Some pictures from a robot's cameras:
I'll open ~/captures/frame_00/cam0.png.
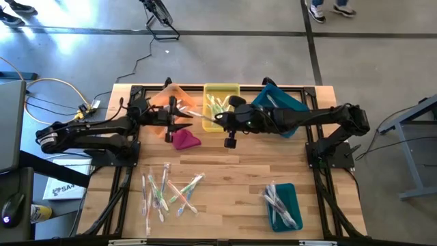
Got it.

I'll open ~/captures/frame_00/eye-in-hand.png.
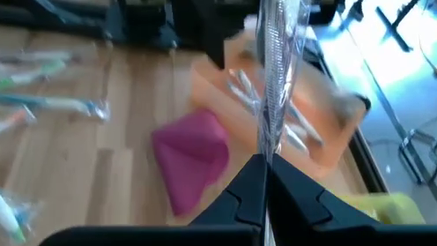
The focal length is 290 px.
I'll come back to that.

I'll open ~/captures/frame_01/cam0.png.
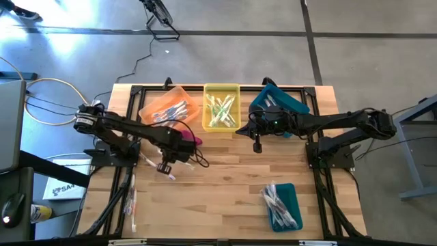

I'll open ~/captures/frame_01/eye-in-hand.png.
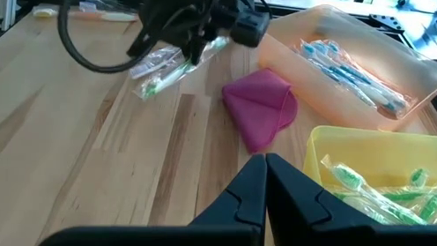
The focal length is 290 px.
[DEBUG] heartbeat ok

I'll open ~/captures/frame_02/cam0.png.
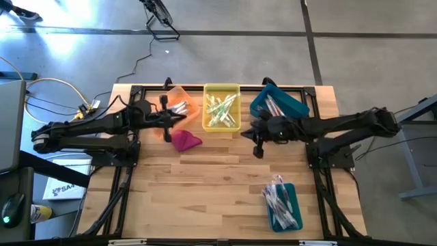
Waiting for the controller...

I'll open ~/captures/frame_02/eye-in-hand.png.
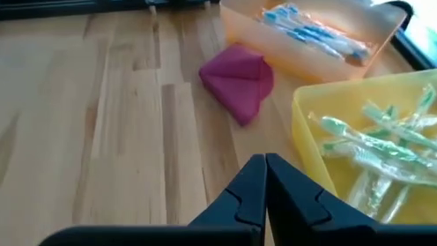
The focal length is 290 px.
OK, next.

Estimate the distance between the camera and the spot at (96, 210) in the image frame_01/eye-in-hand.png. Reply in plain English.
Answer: Along the camera's viewing axis, the spot at (96, 210) in the image frame_01/eye-in-hand.png is 1 foot out.
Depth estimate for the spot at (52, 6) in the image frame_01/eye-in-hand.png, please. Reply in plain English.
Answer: Seen from the camera, the spot at (52, 6) in the image frame_01/eye-in-hand.png lies at a depth of 2 feet.
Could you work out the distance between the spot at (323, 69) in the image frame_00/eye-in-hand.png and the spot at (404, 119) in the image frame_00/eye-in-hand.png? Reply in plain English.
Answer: The vector from the spot at (323, 69) in the image frame_00/eye-in-hand.png to the spot at (404, 119) in the image frame_00/eye-in-hand.png has a length of 6 feet.
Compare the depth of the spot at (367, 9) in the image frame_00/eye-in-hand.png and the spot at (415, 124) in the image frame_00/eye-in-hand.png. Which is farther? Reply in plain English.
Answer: From the camera's viewpoint, the farther of the spot at (367, 9) in the image frame_00/eye-in-hand.png and the spot at (415, 124) in the image frame_00/eye-in-hand.png is the spot at (367, 9) in the image frame_00/eye-in-hand.png.
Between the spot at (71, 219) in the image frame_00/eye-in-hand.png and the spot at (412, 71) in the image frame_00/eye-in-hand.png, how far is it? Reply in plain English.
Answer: distance from the spot at (412, 71) in the image frame_00/eye-in-hand.png to the spot at (71, 219) in the image frame_00/eye-in-hand.png is roughly 10 feet
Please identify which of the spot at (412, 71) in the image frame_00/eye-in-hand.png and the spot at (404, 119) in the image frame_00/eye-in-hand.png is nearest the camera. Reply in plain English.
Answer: Between the spot at (404, 119) in the image frame_00/eye-in-hand.png and the spot at (412, 71) in the image frame_00/eye-in-hand.png, the nearer to the camera turns out to be the spot at (404, 119) in the image frame_00/eye-in-hand.png.
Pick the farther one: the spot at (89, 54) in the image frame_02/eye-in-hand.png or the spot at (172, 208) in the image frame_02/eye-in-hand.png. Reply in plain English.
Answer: In terms of distance to the camera, between the spot at (89, 54) in the image frame_02/eye-in-hand.png and the spot at (172, 208) in the image frame_02/eye-in-hand.png the larger belongs to the spot at (89, 54) in the image frame_02/eye-in-hand.png.
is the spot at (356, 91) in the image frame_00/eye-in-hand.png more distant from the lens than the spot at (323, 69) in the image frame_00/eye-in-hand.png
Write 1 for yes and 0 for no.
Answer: 1
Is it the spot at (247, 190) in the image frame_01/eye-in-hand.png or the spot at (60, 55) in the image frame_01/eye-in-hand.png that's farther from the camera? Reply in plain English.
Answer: For the spot at (247, 190) in the image frame_01/eye-in-hand.png versus the spot at (60, 55) in the image frame_01/eye-in-hand.png, the deeper object is the spot at (60, 55) in the image frame_01/eye-in-hand.png.
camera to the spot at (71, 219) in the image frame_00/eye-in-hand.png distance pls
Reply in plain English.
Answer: The z-distance from the camera to the spot at (71, 219) in the image frame_00/eye-in-hand.png is 1 foot.
